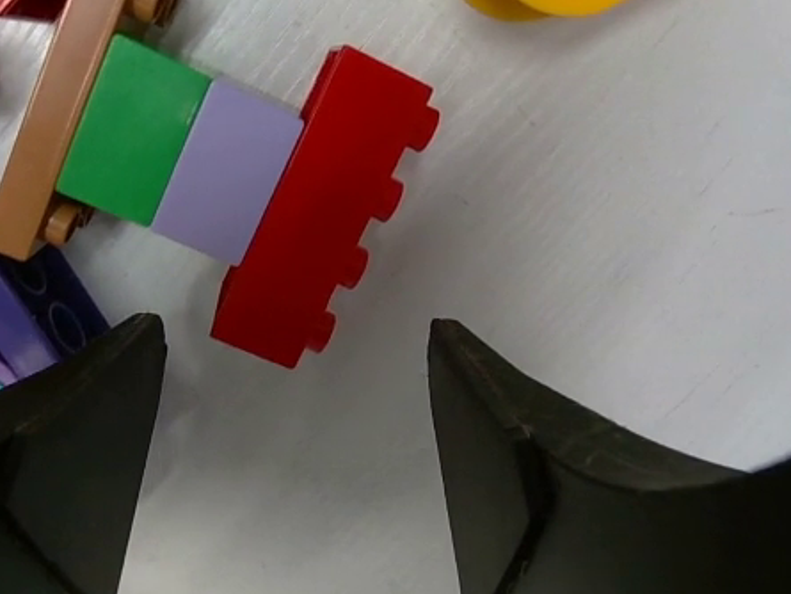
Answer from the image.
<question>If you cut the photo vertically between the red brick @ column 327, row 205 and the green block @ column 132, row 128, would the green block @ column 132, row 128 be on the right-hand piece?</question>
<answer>no</answer>
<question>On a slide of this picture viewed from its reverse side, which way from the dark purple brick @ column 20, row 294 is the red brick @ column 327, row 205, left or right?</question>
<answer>left</answer>
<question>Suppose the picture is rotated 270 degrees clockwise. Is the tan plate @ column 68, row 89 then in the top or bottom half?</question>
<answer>bottom</answer>
